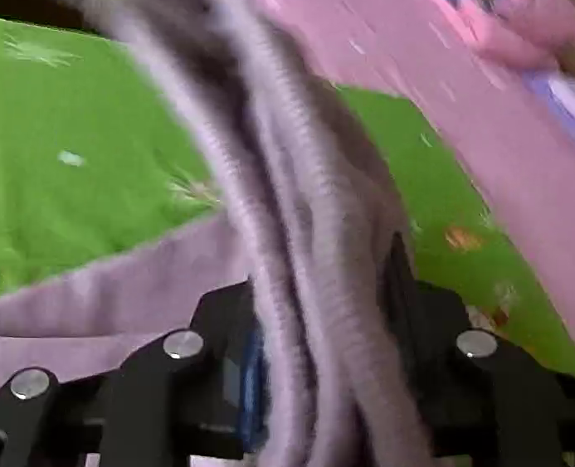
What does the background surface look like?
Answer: Green and pink, with small printed markings
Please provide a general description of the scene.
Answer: A bunched length of mauve fabric rises through the centre of the view, between the black jaws of a gripper. More fabric of a similar colour lies at the lower left. Behind it is a green and pink surface with small printed markings.
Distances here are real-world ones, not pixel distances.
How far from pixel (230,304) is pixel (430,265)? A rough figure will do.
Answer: About 43 centimetres.
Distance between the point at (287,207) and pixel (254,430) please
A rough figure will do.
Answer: About 4 centimetres.
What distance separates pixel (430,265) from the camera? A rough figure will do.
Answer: About 50 centimetres.
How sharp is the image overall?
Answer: Soft and somewhat blurry
